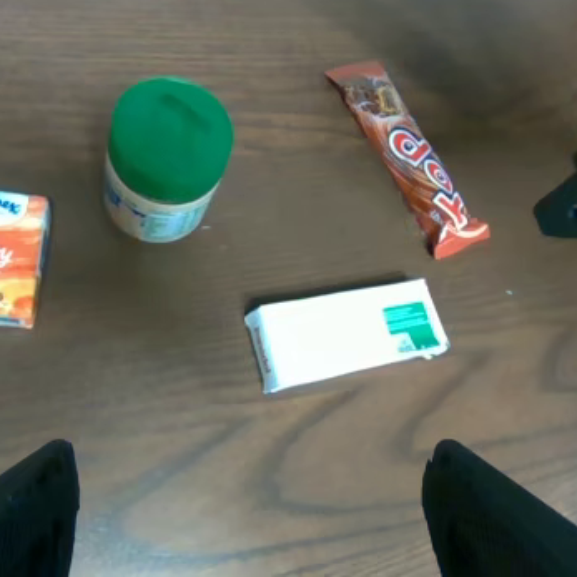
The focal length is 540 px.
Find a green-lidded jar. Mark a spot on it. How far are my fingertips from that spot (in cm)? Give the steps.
Where the fingertips would meet: pixel (243, 470), depth ≈ 9.5 cm
Green-lidded jar: pixel (172, 127), depth ≈ 28.7 cm
Forward = object depth - fingertip depth = 28.7 - 9.5 = 19.2 cm
Right of the fingertips ≈ -4.0 cm
Down from the fingertips ≈ -11.4 cm
Distance = sqrt(forward^2 + right^2 + down^2) = sqrt(19.2^2 + (-4.0)^2 + (-11.4)^2) = 22.7 cm
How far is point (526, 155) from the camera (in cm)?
47.7
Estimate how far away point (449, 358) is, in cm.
38.2
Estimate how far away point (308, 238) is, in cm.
38.4
